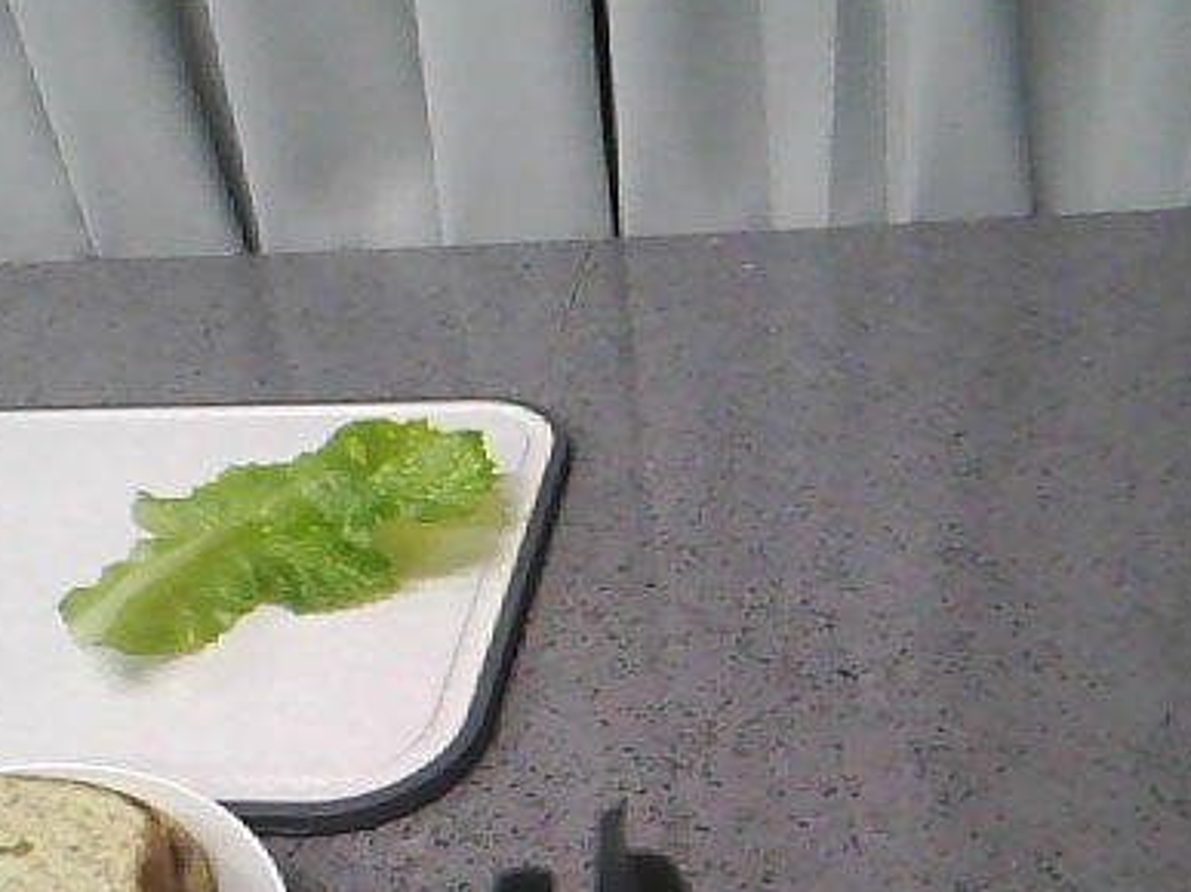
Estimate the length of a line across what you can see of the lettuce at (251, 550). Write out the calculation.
Real size: about 14.9 cm
Edge pixels: (66, 615), (493, 466)
Size in pixels = sqrt((493 - 66)^2 + (615 - 466)^2) = 452 px
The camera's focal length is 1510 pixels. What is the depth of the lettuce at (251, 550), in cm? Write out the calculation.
Distance = focal length * real size / size in pixels = 1510 * 14.9 / 452 = 49.8 cm
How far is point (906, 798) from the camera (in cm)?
40.7
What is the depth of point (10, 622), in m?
0.516
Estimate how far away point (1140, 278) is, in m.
0.661
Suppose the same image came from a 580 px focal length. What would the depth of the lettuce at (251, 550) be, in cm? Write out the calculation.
Distance = focal length * real size / size in pixels = 580 * 14.9 / 452 = 19.1 cm
